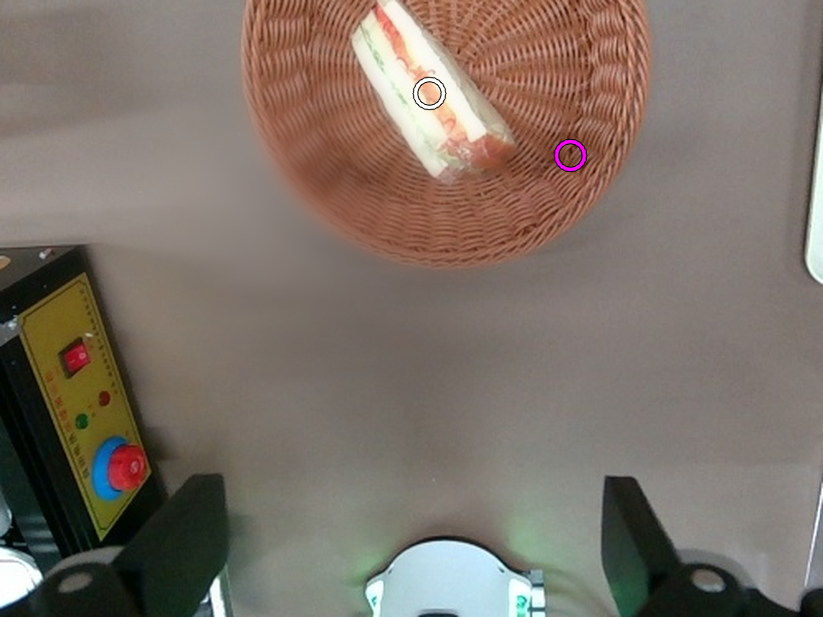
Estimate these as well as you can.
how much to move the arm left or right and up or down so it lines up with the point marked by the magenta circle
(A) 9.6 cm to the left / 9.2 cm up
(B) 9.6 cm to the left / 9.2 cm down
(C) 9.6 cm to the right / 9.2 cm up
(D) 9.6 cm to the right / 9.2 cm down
C

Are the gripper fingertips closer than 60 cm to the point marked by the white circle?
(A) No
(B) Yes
B

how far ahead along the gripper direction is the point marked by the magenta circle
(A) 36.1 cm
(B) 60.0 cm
A

